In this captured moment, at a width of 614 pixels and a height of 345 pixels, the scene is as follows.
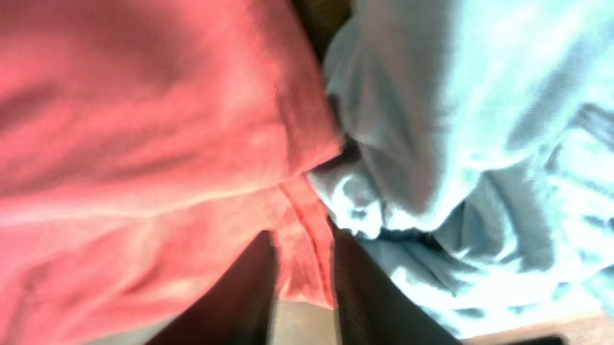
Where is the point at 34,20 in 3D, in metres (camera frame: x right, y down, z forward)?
(-0.096, -0.054, 0.110)

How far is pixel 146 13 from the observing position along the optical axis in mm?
111

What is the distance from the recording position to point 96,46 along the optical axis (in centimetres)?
11.4

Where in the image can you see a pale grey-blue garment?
[460, 125]

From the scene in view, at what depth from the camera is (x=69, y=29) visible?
112mm

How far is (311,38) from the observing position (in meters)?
0.122

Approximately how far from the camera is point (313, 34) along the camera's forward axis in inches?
4.78

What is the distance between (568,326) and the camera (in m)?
0.279

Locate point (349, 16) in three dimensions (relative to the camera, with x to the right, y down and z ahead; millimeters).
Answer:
(17, -58, 117)

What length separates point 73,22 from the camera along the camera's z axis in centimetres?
11.1

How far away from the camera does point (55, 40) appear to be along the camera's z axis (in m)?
0.113
